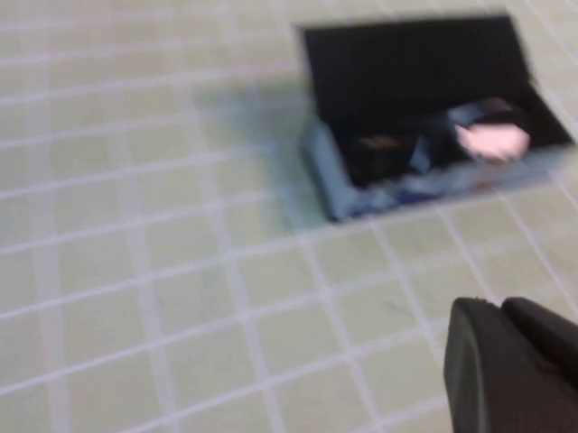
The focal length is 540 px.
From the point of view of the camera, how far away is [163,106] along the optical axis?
1.267 feet

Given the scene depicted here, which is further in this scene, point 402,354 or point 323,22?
point 323,22

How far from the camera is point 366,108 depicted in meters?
0.339

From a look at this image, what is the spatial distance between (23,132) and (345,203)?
21.5 cm

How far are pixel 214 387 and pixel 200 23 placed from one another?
0.975ft

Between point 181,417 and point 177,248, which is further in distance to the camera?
point 177,248

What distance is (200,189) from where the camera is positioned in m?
0.349

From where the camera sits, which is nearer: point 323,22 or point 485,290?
point 485,290

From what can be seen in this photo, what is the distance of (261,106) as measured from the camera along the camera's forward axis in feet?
1.302

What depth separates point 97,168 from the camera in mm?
350

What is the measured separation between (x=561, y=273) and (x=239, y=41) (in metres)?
0.288

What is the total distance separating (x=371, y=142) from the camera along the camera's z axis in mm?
338

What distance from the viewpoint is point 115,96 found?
387mm

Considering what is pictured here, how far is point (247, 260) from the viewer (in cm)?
32.4

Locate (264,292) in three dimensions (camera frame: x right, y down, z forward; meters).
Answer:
(-0.012, 0.040, 0.313)

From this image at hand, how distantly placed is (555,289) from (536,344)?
0.276m

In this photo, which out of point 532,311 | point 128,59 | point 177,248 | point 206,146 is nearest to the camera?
point 532,311

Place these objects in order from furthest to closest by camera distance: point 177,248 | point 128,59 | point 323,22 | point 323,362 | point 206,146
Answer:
point 323,22
point 128,59
point 206,146
point 177,248
point 323,362

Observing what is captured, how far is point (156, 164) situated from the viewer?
1.171 feet

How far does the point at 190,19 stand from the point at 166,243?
21.4cm

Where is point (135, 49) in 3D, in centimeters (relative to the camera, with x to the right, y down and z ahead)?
(-11.4, -13.3, 41.8)

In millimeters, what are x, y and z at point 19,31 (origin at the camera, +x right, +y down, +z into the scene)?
(-201, -146, 416)

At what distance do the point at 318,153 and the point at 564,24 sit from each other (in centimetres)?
28.6
